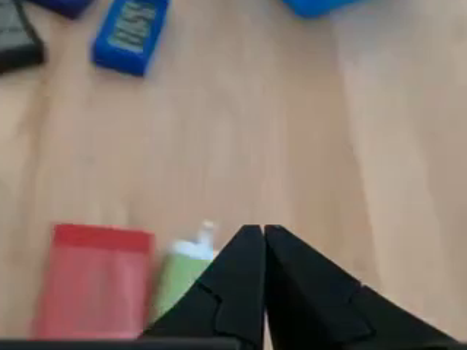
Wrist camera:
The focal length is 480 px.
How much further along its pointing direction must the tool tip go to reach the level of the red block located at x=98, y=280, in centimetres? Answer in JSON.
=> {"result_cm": 7.0}
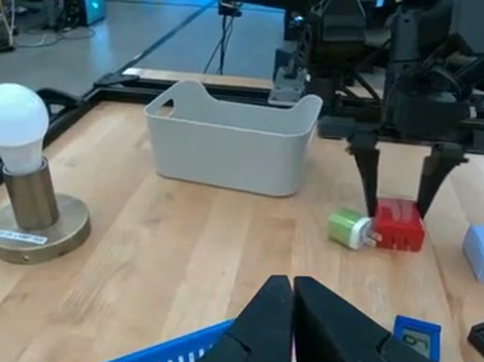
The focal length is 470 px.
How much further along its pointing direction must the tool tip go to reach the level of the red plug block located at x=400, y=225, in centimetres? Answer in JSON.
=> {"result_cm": 33.0}
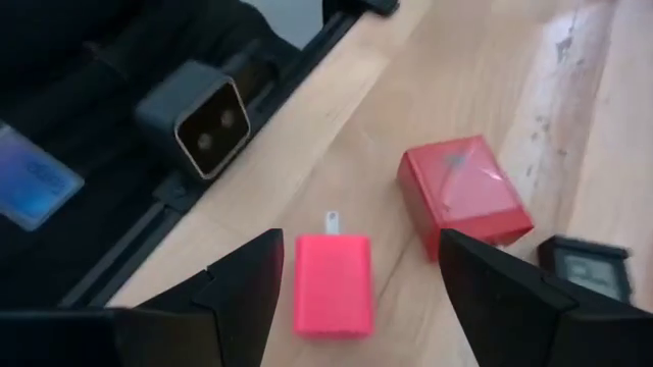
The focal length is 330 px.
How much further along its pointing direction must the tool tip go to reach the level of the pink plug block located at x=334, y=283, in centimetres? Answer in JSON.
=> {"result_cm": 0.8}
